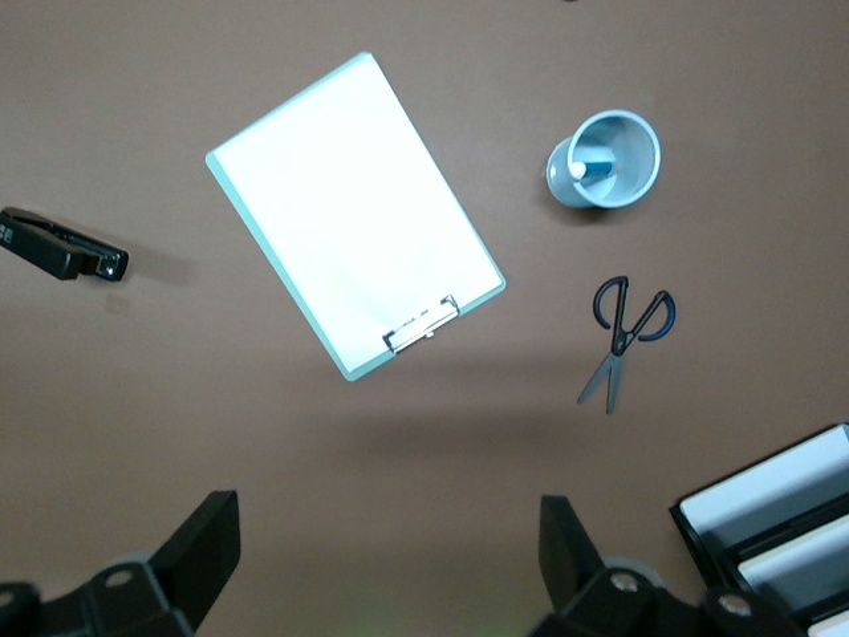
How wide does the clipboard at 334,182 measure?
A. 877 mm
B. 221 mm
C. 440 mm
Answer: B
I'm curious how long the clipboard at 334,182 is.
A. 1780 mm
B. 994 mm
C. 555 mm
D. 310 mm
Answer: D
